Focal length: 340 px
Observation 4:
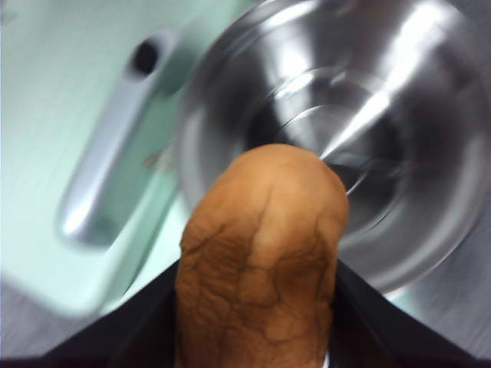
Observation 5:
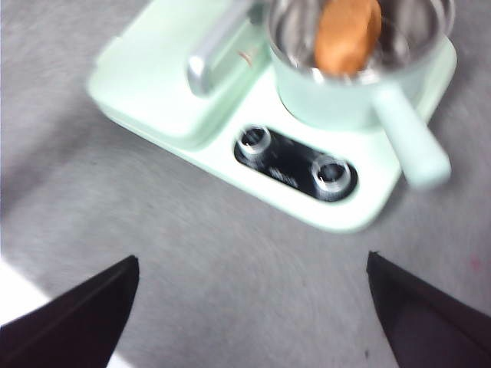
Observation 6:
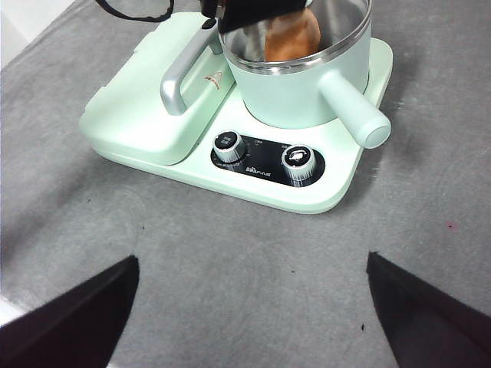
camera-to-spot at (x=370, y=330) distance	0.312m.
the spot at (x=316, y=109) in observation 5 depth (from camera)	0.322m.
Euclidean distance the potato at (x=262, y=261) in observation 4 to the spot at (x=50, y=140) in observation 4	0.223m.
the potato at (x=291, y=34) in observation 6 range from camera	0.359m.
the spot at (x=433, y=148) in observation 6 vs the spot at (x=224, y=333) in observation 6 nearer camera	The spot at (x=224, y=333) in observation 6.
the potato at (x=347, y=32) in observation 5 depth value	0.302m.
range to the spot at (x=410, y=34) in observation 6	0.509m.
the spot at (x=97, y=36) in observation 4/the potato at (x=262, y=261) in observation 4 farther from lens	The spot at (x=97, y=36) in observation 4.
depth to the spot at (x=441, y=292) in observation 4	0.286m.
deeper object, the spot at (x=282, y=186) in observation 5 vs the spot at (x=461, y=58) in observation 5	The spot at (x=461, y=58) in observation 5.
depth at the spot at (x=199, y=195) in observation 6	0.447m.
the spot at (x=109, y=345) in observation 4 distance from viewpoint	0.071m.
